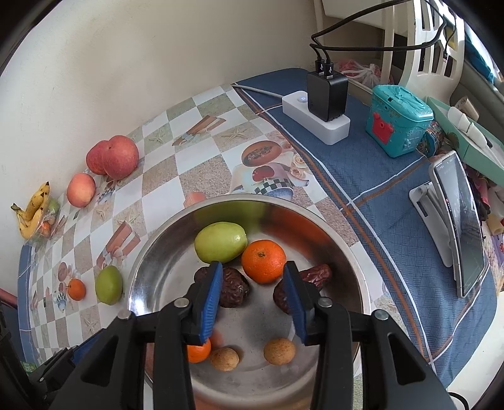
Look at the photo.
Prompt: In Hebrew reading order, which of the green pear-shaped fruit at pixel (221, 241) or the dark wrinkled date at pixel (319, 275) would be read first?
Response: the dark wrinkled date

Prompt: To tow the green pear-shaped fruit at pixel (221, 241) farther from the white power strip, which way should the robot drag it, left or right?
Response: left

Prompt: Moving straight at a fixed speed, which of the dark wrinkled date or the white power strip would take the camera more seconds to touch?
Response: the white power strip

Prompt: If an editor dragged the two together until they overlapped, respecting occlusion by depth, which of the white power strip or the dark wrinkled date would stay fully visible?
Response: the dark wrinkled date

